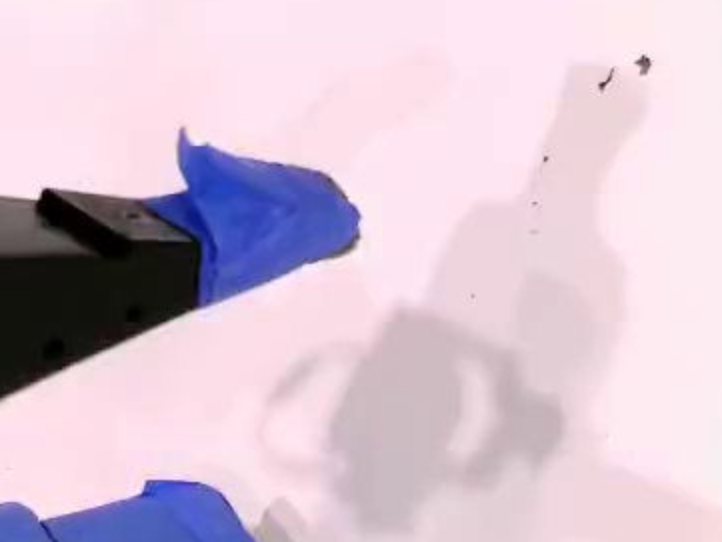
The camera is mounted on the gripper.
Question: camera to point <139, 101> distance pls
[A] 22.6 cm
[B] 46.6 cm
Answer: A

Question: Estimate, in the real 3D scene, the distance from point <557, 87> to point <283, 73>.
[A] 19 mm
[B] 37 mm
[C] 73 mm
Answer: C

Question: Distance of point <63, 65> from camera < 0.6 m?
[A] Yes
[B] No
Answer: A

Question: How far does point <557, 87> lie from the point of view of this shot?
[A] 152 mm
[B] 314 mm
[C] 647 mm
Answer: A

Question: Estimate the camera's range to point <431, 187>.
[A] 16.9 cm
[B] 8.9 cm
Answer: A

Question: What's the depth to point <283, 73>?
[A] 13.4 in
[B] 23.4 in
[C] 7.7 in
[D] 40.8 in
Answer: C

